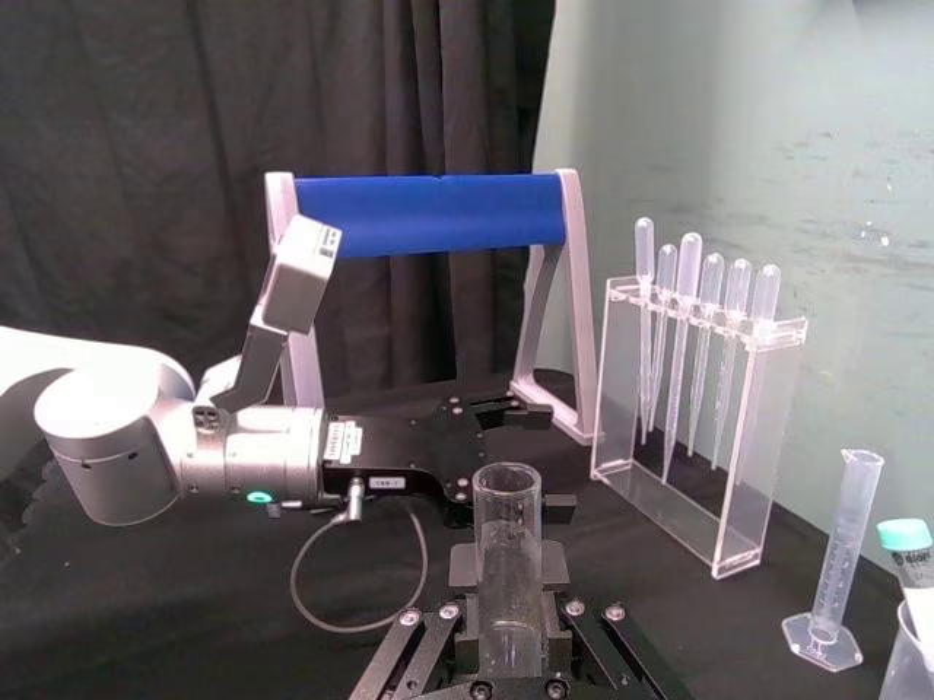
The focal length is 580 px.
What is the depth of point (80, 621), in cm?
38.3
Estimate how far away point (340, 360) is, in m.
1.163
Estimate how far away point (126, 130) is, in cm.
101.5
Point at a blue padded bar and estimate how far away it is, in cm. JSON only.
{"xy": [406, 215], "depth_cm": 51.5}
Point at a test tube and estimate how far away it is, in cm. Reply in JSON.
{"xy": [520, 582], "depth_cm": 14.6}
